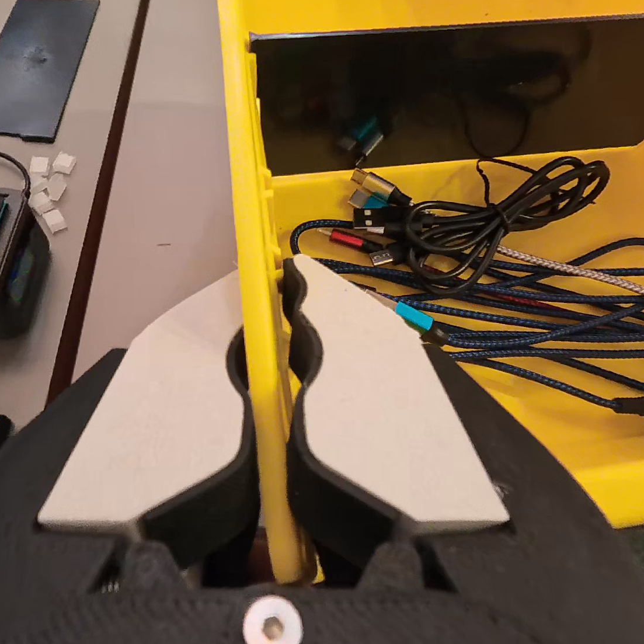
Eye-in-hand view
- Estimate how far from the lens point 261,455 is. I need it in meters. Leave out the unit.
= 0.095
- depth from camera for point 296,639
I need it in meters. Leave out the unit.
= 0.050
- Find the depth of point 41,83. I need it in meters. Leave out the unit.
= 0.355
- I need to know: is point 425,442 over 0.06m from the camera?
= yes
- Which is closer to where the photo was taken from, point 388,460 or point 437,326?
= point 388,460
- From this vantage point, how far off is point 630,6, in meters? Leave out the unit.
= 0.226
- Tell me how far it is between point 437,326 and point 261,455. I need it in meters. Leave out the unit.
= 0.117
